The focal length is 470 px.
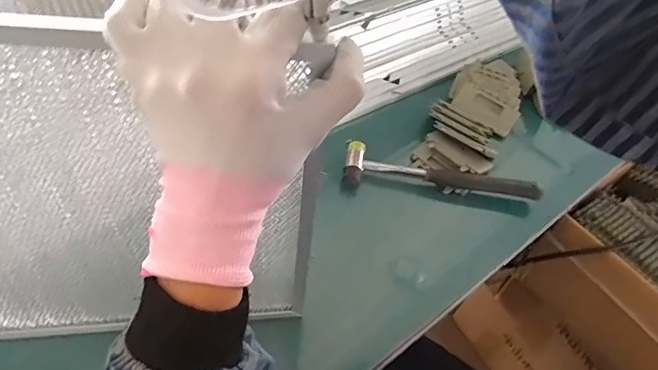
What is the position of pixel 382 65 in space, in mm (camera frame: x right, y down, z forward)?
(79, -177, 689)

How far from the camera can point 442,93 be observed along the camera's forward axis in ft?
2.376

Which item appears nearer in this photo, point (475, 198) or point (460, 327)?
point (475, 198)

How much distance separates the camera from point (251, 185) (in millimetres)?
227

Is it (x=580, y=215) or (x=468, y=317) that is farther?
(x=468, y=317)

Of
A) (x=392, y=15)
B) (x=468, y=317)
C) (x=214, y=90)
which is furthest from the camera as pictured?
(x=468, y=317)

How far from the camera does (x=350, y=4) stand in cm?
69.0

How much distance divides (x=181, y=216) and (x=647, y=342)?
60.2cm

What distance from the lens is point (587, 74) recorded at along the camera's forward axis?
0.255m

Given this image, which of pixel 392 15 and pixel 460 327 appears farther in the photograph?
pixel 460 327

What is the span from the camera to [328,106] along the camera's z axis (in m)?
0.234

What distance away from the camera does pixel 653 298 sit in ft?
1.885

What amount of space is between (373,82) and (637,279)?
0.412 m

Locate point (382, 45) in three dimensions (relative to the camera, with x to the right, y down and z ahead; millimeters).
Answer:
(78, -209, 692)

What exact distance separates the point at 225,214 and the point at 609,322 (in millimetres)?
601

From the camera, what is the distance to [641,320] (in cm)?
58.8

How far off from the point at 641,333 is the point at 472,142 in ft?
0.984

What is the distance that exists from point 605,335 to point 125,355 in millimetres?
637

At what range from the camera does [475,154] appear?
62.0cm

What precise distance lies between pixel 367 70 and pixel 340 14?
3.67 inches

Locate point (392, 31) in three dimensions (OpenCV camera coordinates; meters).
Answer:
(0.093, -0.228, 0.685)

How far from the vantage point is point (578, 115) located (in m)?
0.270

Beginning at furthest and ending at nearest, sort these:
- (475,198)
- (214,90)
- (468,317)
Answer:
(468,317) > (475,198) > (214,90)
